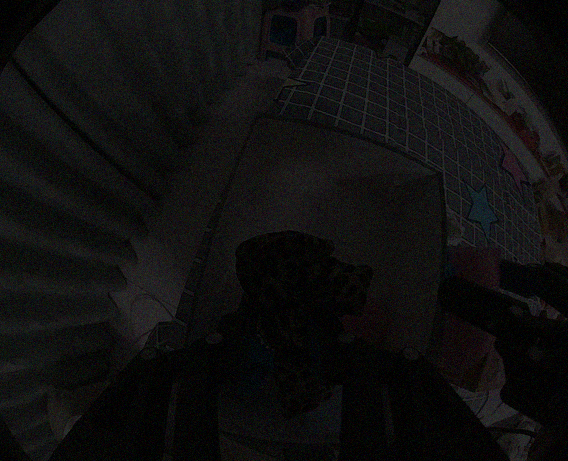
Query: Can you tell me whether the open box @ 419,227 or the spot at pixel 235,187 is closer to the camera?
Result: The spot at pixel 235,187
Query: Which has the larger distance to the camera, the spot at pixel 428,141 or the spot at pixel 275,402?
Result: The spot at pixel 428,141
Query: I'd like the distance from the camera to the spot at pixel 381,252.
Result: Approx. 252 mm
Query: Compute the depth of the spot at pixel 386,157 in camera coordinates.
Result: Approx. 194 mm
